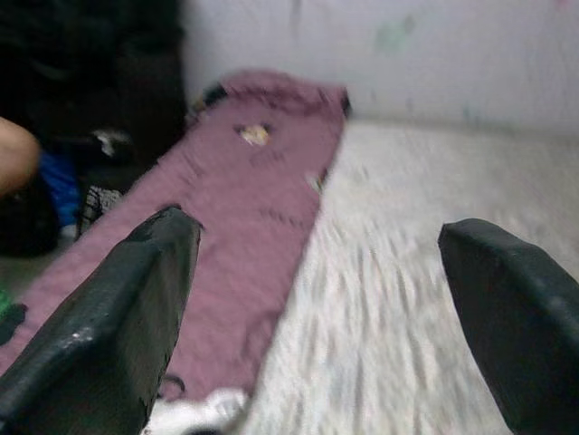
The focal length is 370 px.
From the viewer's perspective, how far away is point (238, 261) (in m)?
0.634

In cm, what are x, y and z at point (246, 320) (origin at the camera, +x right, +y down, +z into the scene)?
(-6.1, 15.2, 52.0)

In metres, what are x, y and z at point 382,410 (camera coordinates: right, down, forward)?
(0.113, 0.241, 0.447)

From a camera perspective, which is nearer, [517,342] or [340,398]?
[517,342]

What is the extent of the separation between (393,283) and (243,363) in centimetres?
29.6

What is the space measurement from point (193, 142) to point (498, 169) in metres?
0.832

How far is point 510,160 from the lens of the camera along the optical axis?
1.042 m

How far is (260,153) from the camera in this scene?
973mm

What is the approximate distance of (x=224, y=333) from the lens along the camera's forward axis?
1.645ft

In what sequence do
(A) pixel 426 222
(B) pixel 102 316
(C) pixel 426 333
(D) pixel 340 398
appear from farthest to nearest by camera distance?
(A) pixel 426 222 > (C) pixel 426 333 > (D) pixel 340 398 > (B) pixel 102 316

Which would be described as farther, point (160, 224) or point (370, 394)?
point (370, 394)

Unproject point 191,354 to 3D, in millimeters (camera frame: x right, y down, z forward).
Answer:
(-130, 186, 482)

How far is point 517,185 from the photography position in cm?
92.0

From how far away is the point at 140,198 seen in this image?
811 mm

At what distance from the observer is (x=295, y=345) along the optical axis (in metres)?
0.522

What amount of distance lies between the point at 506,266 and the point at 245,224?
0.665 m

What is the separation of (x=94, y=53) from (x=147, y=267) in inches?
40.66

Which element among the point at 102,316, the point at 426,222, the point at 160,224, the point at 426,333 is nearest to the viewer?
the point at 102,316

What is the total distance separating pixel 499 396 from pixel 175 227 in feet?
0.261

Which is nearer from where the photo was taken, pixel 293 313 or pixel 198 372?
pixel 198 372

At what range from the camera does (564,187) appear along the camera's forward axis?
92.3cm

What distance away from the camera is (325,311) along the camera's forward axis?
0.575 metres

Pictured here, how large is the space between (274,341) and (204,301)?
12.3 cm
